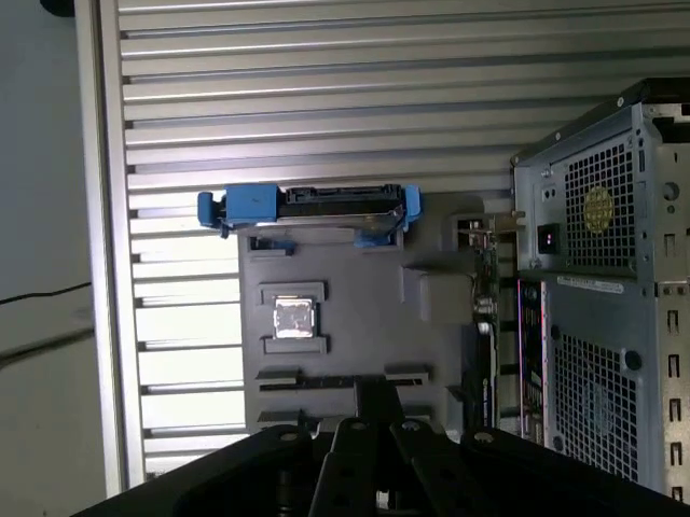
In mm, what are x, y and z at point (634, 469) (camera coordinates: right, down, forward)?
(158, 113, 231)

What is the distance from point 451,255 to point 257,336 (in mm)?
183

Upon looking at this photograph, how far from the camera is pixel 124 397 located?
1.255 feet

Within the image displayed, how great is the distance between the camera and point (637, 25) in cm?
37.8

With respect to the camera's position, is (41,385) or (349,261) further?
(41,385)

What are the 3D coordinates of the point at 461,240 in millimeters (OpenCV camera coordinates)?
(91, -18, 333)

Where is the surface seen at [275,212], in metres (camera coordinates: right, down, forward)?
(-0.036, -0.026, 0.219)

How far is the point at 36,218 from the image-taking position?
1163mm

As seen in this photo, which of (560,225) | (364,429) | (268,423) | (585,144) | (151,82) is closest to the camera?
(364,429)

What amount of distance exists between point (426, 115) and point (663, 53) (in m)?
0.220

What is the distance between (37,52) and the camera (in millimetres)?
1167

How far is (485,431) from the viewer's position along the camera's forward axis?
110 millimetres

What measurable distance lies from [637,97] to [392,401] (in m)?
0.200

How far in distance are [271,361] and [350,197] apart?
0.201 m

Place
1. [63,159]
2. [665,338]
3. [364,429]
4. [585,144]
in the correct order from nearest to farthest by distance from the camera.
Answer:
[364,429], [665,338], [585,144], [63,159]

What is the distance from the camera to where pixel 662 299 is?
0.209 metres

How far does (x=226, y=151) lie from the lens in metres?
0.378

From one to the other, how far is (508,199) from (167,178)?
0.304m

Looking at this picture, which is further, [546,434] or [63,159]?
[63,159]

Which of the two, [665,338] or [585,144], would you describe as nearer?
[665,338]

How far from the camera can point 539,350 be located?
333 mm

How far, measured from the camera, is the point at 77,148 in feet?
3.822

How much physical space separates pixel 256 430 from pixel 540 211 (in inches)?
12.00
